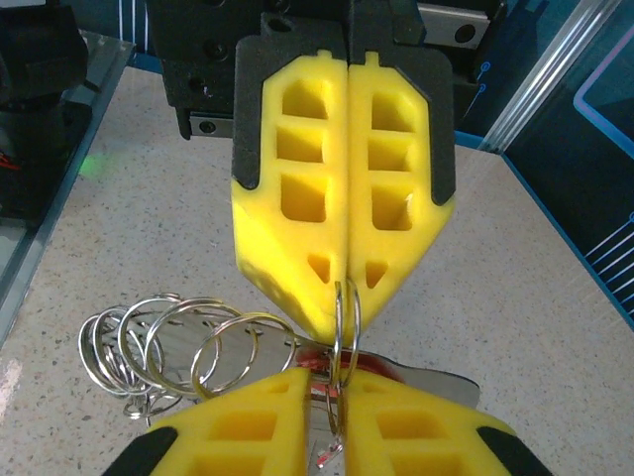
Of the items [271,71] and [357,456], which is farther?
[271,71]

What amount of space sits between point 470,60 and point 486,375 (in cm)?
35.0

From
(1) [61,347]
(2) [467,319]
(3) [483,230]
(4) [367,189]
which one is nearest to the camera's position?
(4) [367,189]

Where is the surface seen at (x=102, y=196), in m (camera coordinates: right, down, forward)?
(-0.217, -0.045, 0.387)

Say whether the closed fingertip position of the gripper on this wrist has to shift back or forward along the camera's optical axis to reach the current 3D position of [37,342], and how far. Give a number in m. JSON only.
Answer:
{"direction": "forward", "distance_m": 0.184}

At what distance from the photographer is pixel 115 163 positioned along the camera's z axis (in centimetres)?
42.5

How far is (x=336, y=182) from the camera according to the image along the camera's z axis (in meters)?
0.08

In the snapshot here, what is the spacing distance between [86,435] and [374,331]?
249 mm

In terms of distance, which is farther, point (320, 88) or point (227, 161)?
point (227, 161)

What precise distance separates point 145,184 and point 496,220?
1.664 ft

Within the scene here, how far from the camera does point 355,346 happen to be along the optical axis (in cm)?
8.2

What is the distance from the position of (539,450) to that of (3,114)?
1.826 feet

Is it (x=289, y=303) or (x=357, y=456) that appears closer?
(x=357, y=456)

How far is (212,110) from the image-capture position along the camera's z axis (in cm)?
13.2

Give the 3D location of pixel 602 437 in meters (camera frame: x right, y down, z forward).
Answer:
(0.284, 0.195, 0.384)

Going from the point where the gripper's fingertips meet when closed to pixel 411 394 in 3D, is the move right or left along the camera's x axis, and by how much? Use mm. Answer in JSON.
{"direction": "right", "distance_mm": 17}

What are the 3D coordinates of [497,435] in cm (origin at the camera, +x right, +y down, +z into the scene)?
(2.8, 3.0, 6.0)

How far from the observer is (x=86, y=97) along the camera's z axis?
486mm

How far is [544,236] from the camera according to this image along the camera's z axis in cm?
62.6

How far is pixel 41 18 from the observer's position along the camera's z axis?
296 millimetres

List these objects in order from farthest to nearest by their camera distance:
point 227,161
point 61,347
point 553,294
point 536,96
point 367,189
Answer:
point 536,96 → point 553,294 → point 227,161 → point 61,347 → point 367,189

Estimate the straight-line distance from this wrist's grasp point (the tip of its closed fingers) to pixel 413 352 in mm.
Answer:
311

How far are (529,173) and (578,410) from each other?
1.698ft

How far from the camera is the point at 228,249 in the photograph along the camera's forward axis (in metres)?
0.39

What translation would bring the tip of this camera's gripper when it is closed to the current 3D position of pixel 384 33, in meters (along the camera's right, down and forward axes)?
(0.015, -0.086, 0.001)

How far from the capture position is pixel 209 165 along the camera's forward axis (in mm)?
473

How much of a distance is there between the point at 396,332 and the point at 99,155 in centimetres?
37.3
